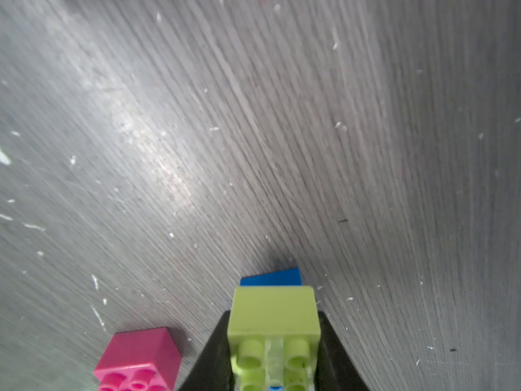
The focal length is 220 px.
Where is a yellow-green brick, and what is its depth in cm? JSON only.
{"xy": [274, 318], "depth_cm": 7.6}
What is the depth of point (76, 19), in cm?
6.4
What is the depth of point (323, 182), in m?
0.092
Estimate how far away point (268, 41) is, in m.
0.069
